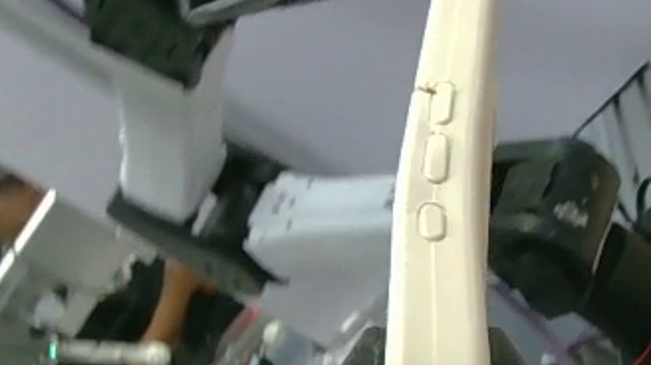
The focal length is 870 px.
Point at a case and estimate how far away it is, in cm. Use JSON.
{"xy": [441, 258], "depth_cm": 11.2}
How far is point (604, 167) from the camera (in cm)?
48.3
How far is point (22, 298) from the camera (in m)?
1.217
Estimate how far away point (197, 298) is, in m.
1.729
